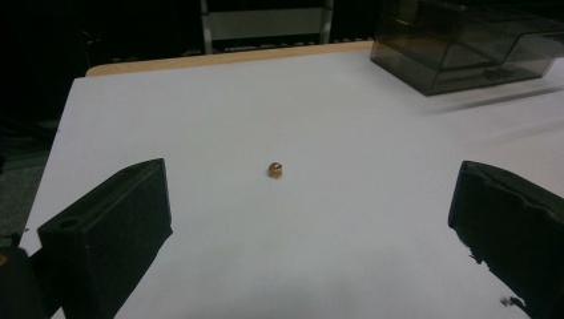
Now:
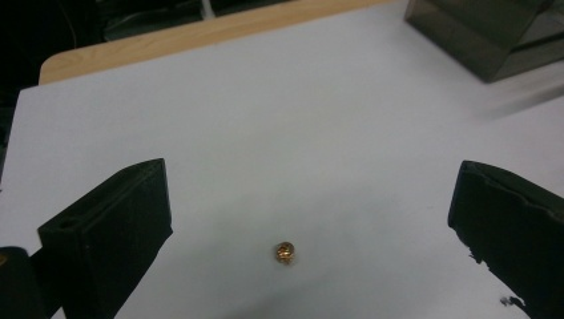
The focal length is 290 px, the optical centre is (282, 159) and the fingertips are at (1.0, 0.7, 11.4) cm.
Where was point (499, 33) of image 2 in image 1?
[430, 60]
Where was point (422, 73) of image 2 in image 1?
[380, 89]
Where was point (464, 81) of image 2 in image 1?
[411, 95]
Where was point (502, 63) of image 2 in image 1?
[434, 80]
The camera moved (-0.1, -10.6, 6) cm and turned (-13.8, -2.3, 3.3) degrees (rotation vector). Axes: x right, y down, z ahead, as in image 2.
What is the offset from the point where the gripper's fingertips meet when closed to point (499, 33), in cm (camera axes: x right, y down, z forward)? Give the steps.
In image 1: (430, 60)
Lens distortion: small
Without the rotation = (430, 60) rotated by (13.8, 2.3, -3.3) degrees = (456, -41)
Disparity in y = -41 - 33 = -74 px
Pixels from centre = -41 - 159 = -200 px
Depth = (focal length * move down - pixels from centre * move ahead) / disparity = (290 * (-10.6) - (-200) * 6) / (-74) = (-3074 - (-1200)) / (-74) = -1874 / (-74) = 25.3 cm
Right of the camera ≈ 19.2 cm
Down from the camera ≈ -11.1 cm
From the fingertips = (right, down, depth) - fingertips = (19.2, -11.1, 25.3) - (1.0, 0.7, 11.4) = (18.2, -11.8, 13.9) cm
Would closing now pinch that exact spot? no
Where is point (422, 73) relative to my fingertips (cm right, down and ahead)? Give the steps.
In image 1: (380, 89)
Lens distortion: small
Without the rotation = (380, 89) rotated by (13.8, 2.3, -3.3) degrees = (397, 0)
Disparity in y = 0 - 73 = -73 px
Pixels from centre = 0 - 159 = -159 px
Depth = (focal length * move down - pixels from centre * move ahead) / disparity = (290 * (-10.6) - (-159) * 6) / (-73) = (-3074 - (-954)) / (-73) = -2120 / (-73) = 29.0 cm
Right of the camera = (x - centre x) * depth / focal length = (422 - 282) * 29.0 / 290 = 14.0 cm
Down from the camera = (y - centre y) * depth / focal length = (73 - 159) * 29.0 / 290 = -8.6 cm
From the fingertips = (right, down, depth) - fingertips = (14.0, -8.6, 29.0) - (1.0, 0.7, 11.4) = (13.0, -9.3, 17.6) cm
Would closing now pinch that exact spot? no
